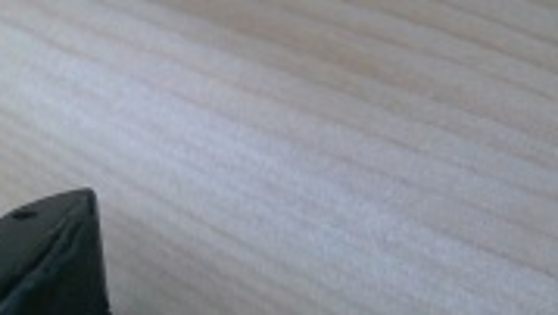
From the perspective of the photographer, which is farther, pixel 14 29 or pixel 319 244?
pixel 14 29

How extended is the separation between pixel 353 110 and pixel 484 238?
0.105 feet

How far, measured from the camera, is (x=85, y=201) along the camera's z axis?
0.085m

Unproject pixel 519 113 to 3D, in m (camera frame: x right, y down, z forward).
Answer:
(0.043, -0.008, 0.118)

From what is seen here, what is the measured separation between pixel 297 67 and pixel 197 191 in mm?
30

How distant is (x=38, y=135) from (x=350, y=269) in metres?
0.059

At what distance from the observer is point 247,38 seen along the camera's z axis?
0.425ft

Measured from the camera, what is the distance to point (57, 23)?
0.134m

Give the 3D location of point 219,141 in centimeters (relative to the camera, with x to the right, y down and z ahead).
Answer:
(-1.0, -0.3, 11.9)

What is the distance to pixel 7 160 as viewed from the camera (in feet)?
0.391

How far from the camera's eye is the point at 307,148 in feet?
0.384

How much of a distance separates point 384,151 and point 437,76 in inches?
0.75

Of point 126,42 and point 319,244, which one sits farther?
point 126,42

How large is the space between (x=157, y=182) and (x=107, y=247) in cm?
1.4

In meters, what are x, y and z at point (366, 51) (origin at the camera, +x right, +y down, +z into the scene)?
(0.017, -0.020, 0.127)

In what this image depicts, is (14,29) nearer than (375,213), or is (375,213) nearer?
(375,213)

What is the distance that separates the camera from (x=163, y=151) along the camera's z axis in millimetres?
118

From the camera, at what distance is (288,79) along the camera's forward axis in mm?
124

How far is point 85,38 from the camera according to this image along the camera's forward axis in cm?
13.2

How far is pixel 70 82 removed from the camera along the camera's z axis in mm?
127

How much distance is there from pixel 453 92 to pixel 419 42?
13mm
